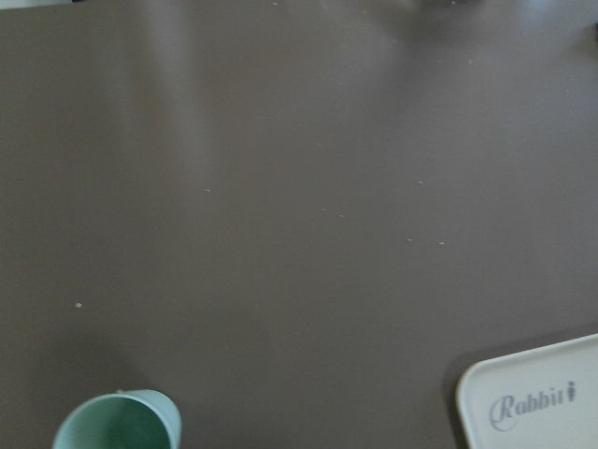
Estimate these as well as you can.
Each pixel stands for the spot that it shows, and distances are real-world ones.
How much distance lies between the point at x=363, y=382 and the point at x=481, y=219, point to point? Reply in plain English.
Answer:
Just about 19.2 cm.
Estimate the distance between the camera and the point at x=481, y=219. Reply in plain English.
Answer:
Maybe 42.3 cm.
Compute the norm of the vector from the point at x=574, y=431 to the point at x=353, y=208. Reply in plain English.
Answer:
Estimated: 28.1 cm.
